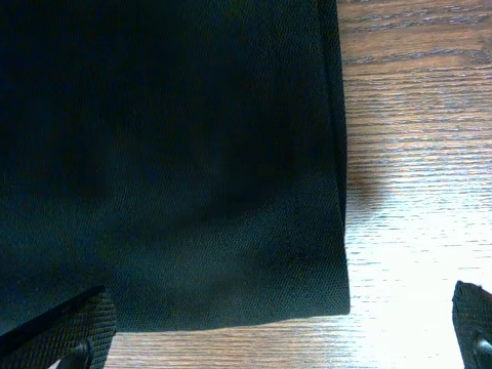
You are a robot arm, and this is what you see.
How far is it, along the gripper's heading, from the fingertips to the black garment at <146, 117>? Looks like 4.5 centimeters.
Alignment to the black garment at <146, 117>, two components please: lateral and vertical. That's 4.5 centimeters to the left and 4.3 centimeters up.
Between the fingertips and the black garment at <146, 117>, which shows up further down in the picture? In the picture, the fingertips appear further down.
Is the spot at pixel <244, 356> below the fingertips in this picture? Yes.
